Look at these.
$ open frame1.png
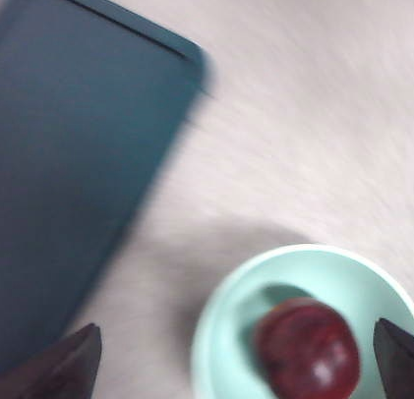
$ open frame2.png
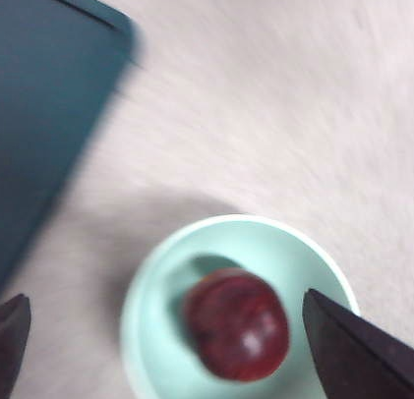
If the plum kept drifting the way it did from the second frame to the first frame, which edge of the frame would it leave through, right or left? Right
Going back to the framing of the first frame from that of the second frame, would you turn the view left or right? Left
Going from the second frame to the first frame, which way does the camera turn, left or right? Left
